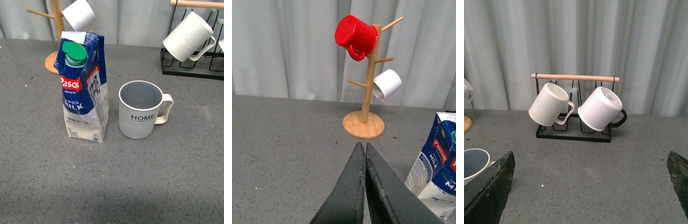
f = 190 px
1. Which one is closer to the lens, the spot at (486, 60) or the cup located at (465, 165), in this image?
the cup located at (465, 165)
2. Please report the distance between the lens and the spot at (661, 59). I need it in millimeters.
approximately 631 mm
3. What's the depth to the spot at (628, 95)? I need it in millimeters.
approximately 704 mm
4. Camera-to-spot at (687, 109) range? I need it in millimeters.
approximately 707 mm
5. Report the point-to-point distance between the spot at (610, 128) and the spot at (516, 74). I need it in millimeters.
approximately 377 mm
